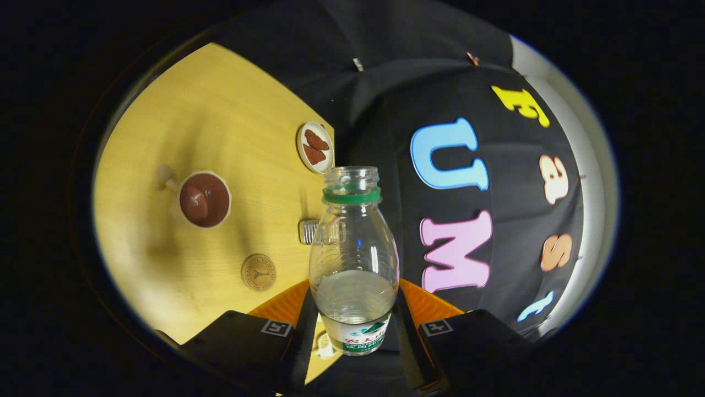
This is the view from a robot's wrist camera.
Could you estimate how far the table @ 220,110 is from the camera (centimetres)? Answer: Somewhere near 26.4 cm.
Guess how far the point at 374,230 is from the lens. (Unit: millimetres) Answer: The depth is 96 mm.
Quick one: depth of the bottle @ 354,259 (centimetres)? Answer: That's 9.3 cm.
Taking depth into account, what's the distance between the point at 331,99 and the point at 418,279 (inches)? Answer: Around 43.0 in, point to point.
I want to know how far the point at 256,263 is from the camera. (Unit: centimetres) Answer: 32.3 cm or so.
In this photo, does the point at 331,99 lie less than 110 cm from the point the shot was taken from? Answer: Yes.
